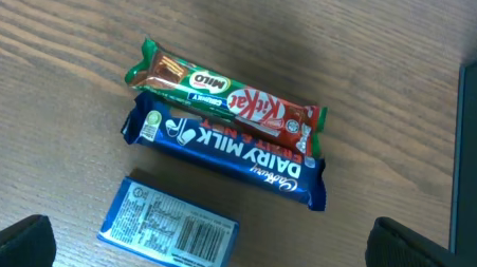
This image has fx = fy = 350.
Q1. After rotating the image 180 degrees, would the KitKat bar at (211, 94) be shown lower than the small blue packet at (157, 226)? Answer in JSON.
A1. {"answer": "yes"}

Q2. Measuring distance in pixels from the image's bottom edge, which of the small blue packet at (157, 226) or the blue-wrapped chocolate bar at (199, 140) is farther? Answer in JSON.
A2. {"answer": "the blue-wrapped chocolate bar"}

